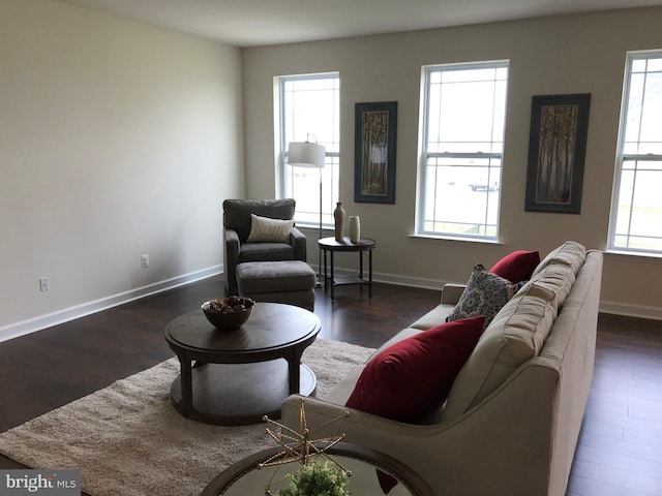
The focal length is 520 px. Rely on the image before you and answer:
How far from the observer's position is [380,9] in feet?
14.2

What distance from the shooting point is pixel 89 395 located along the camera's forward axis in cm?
302

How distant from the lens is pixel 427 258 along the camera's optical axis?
5410mm

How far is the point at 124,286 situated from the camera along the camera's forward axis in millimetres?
4926

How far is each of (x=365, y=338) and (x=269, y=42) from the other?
11.8 feet

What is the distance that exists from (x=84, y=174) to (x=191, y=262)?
163 cm

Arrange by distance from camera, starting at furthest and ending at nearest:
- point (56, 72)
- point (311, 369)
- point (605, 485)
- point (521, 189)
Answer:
point (521, 189) → point (56, 72) → point (311, 369) → point (605, 485)

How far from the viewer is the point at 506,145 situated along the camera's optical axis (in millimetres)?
4871

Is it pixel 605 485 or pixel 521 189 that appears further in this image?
pixel 521 189

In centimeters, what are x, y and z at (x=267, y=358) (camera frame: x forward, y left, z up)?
(259, 32, -55)

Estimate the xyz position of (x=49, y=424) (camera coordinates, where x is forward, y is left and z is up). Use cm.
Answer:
(269, 146, -91)

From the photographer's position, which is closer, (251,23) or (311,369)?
(311,369)

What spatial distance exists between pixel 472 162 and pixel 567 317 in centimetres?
361

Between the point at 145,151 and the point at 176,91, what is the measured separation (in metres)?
0.75

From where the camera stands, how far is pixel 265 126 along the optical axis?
615 cm

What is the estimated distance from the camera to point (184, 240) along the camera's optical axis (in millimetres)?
5617

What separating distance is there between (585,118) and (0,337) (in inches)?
198

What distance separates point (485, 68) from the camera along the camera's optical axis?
496 cm

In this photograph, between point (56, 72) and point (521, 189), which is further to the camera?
point (521, 189)

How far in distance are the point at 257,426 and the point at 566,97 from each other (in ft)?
12.4

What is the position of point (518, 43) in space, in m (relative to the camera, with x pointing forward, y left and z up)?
(4.67, -1.69, 1.83)

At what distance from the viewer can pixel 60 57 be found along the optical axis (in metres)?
4.16

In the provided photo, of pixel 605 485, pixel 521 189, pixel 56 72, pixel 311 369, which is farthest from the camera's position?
pixel 521 189
